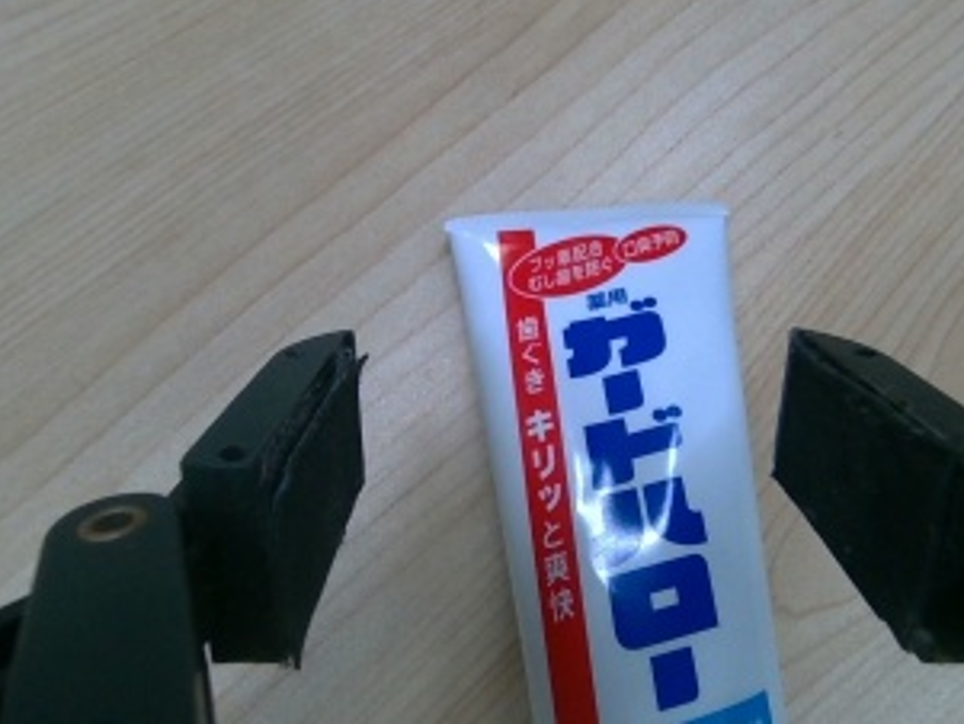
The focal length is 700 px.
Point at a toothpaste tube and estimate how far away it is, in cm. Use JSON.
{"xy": [597, 299], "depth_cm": 13.8}
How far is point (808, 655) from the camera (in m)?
0.14
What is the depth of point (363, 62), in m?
0.17
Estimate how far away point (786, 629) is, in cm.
14.1
